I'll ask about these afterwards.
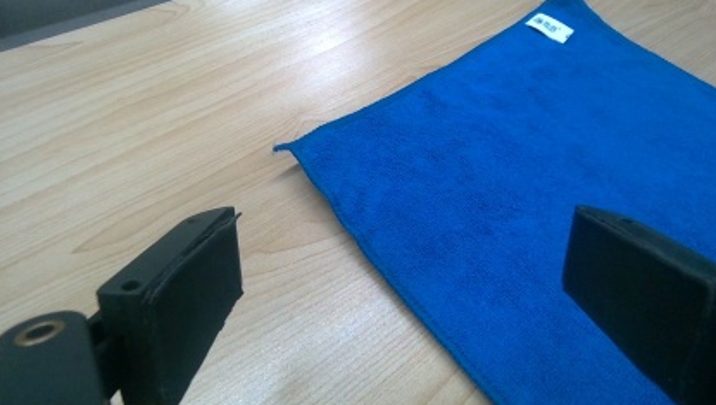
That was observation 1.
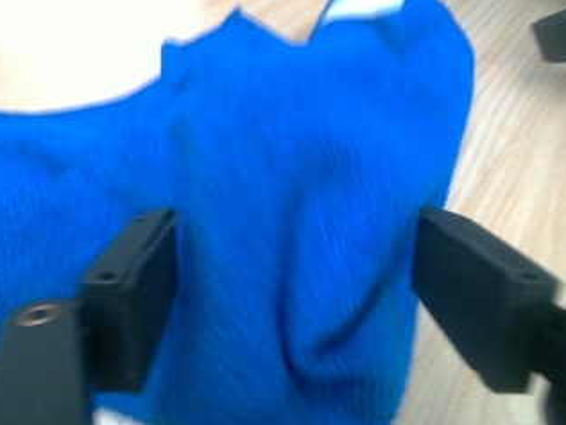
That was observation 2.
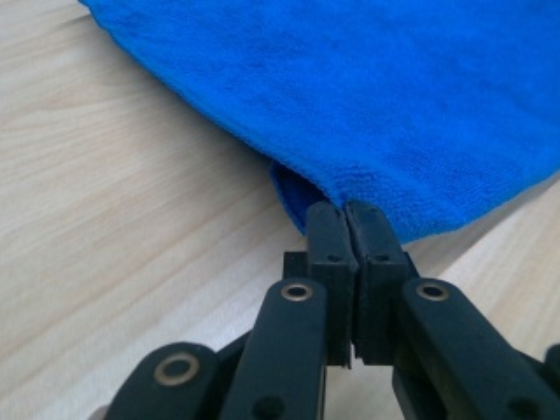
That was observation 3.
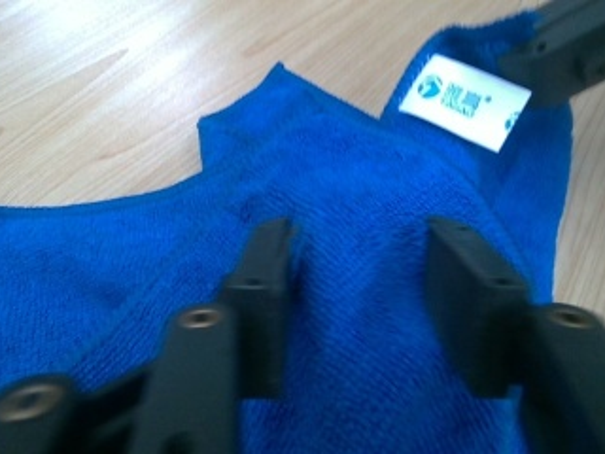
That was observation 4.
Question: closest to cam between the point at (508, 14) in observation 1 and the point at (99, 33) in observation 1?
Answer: The point at (99, 33) in observation 1

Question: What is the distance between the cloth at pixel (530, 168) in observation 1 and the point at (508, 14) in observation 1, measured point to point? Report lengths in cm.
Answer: Approx. 17.4 centimeters

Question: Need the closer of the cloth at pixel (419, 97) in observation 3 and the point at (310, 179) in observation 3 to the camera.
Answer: The point at (310, 179) in observation 3

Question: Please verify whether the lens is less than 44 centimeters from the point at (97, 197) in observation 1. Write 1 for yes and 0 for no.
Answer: 1

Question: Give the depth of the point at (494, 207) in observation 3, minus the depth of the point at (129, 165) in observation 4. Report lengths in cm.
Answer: -2.7 centimeters

